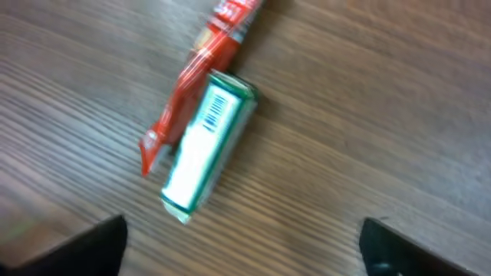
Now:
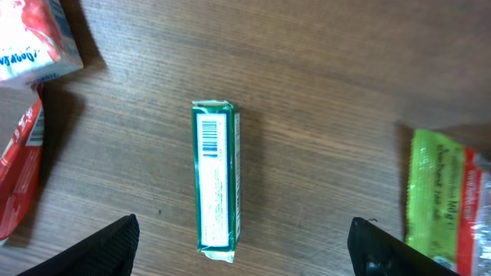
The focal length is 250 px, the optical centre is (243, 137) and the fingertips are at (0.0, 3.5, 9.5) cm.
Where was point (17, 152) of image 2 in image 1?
[222, 42]
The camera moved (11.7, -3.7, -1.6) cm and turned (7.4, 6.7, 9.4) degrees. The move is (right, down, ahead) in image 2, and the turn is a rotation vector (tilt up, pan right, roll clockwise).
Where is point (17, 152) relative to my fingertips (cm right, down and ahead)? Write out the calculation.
In image 1: (222, 42)
Lens distortion: small
With the camera's turn undone = (222, 42) rotated by (-7.4, -6.7, -9.4) degrees = (181, 83)
Disparity in x = 181 - 17 = 164 px
Pixels from centre = 181 - 243 = -62 px
Depth = (focal length * move right - pixels from centre * move ahead) / disparity = (250 * 11.7 - (-62) * (-1.6)) / 164 = (2925 - 99.2) / 164 = 2825.8 / 164 = 17.2 cm
Right of the camera ~ -15.8 cm
Down from the camera ~ 1.0 cm
Offset = (right, down, depth) - fingertips = (-15.8, 1.0, 17.2) - (0.0, 3.5, 9.5) = (-15.8, -2.5, 7.7) cm
Would the fingertips close on that exact spot? no
